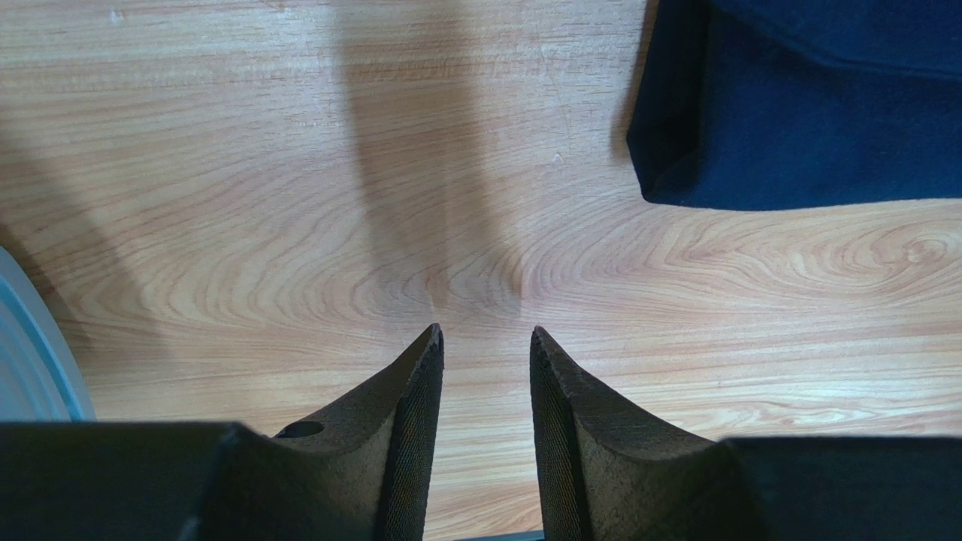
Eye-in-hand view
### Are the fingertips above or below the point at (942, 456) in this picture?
above

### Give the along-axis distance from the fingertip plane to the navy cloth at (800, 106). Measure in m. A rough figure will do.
0.02 metres

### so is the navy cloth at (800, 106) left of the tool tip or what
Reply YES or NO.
NO

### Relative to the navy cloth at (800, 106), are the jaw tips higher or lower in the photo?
lower

